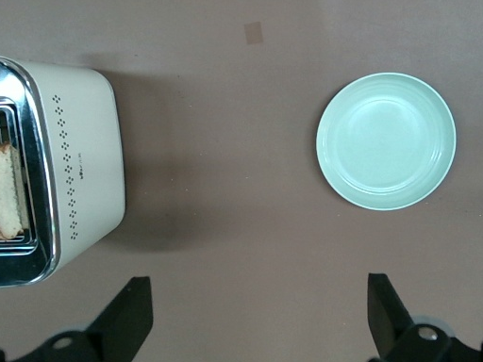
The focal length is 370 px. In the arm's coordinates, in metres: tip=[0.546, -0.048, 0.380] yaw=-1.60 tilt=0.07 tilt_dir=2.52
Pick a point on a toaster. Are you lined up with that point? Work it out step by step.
Toaster: at (54, 112)
Where the gripper would land: (288, 148)
Error right in the picture ≈ -0.249 m
Error up in the picture ≈ 0.068 m
Picture right, in the arm's axes = (cos(yaw), sin(yaw)) = (cos(-1.60), sin(-1.60)) = (-0.029, -1.000)
Picture up, in the arm's axes = (-sin(yaw), cos(yaw)) = (1.000, -0.029)
Move = error right * picture right + error up * picture up = -0.249 * (-0.029, -1.000) + 0.068 * (1.000, -0.029) = (0.075, 0.247) m
Goal = tip + move = (0.546, -0.048) + (0.075, 0.247) = (0.621, 0.199) m
Length of the move = sqrt(0.075^2 + 0.247^2) = 0.258 m
Lined up (within 0.02 m)? 0.258 >= 0.02, so no
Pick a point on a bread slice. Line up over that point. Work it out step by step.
Bread slice: at (4, 214)
Where the gripper would land: (288, 148)
Error right in the picture ≈ -0.282 m
Error up in the picture ≈ -0.032 m
Picture right, in the arm's axes = (cos(yaw), sin(yaw)) = (cos(-1.60), sin(-1.60)) = (-0.029, -1.000)
Picture up, in the arm's axes = (-sin(yaw), cos(yaw)) = (1.000, -0.029)
Move = error right * picture right + error up * picture up = -0.282 * (-0.029, -1.000) + (-0.032) * (1.000, -0.029) = (-0.024, 0.283) m
Goal = tip + move = (0.546, -0.048) + (-0.024, 0.283) = (0.522, 0.235) m
Length of the move = sqrt((-0.024)^2 + 0.283^2) = 0.284 m
Lined up already (within 0.02 m)? 0.284 >= 0.02, so no
